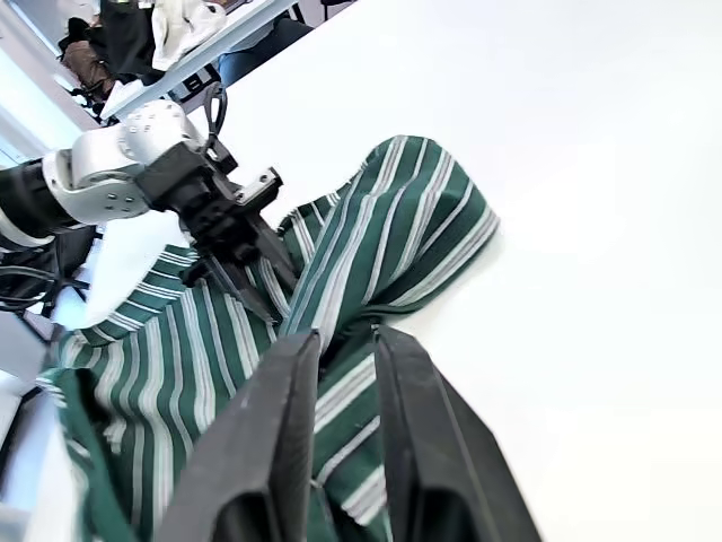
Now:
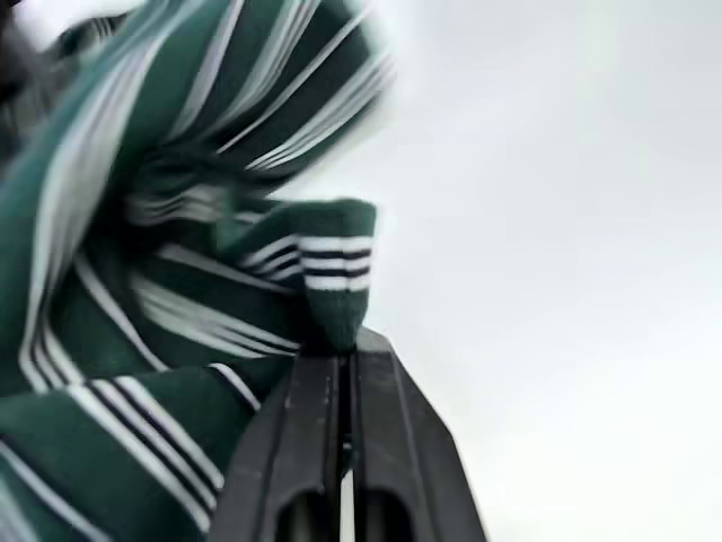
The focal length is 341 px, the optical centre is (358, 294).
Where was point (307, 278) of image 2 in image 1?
moved
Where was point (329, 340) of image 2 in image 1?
moved
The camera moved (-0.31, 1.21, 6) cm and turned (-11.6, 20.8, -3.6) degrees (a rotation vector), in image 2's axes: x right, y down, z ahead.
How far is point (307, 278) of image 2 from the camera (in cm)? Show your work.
Match in image 1: it moved, so can't triangulate
Estimated depth ≈ 7.2 cm
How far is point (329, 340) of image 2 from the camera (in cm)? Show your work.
Match in image 1: it moved, so can't triangulate
Estimated depth ≈ 7.5 cm
